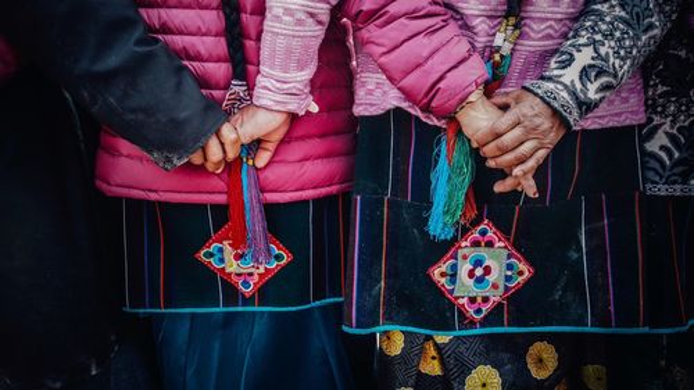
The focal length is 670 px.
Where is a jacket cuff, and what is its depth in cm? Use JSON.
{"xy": [186, 151], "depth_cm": 102.1}
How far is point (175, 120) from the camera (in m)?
0.998
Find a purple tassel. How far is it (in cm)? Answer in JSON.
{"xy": [254, 210], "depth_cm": 111.8}
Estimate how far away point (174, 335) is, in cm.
129.1
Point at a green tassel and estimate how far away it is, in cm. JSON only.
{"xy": [458, 181], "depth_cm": 107.5}
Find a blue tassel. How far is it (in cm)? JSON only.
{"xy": [439, 195], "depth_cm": 108.6}
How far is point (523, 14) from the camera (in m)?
1.040
